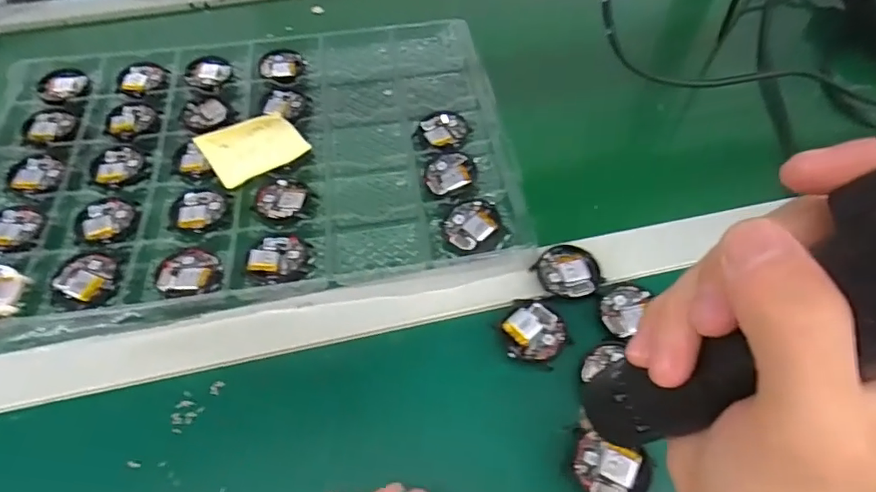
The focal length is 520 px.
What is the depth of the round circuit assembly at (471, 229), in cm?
39.5
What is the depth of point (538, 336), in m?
0.346
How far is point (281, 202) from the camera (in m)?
0.417
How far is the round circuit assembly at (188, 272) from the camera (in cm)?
37.3
